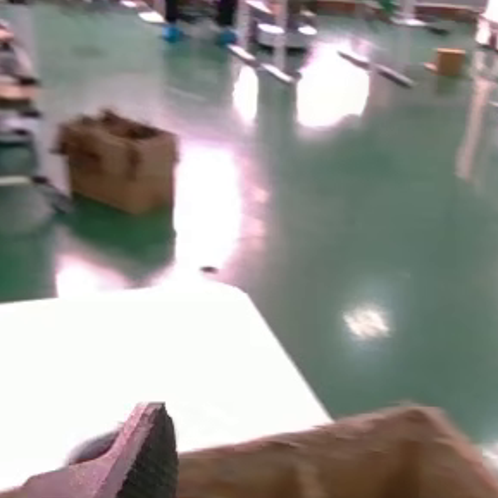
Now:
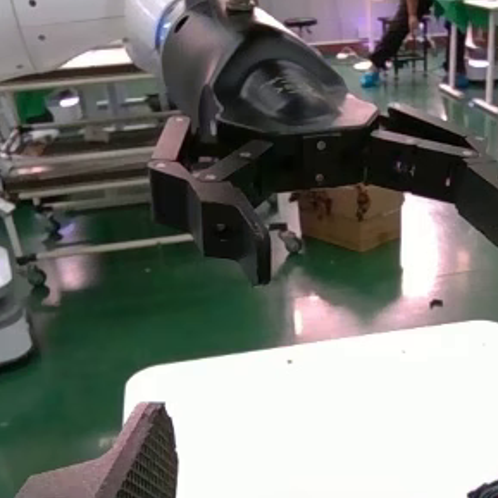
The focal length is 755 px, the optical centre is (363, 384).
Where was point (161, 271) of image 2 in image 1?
out of view
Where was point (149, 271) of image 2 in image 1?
out of view
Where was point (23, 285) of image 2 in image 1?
out of view
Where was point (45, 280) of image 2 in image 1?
out of view
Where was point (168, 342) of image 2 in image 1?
out of view
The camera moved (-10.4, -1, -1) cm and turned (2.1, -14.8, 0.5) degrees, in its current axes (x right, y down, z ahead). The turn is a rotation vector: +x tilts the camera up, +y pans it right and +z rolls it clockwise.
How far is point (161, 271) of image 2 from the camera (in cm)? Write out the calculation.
Match in image 1: out of view, so can't triangulate
Depth by eye ≈ 309.0 cm
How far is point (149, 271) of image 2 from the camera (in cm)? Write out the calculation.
Match in image 1: out of view, so can't triangulate
Depth by eye ≈ 309.6 cm
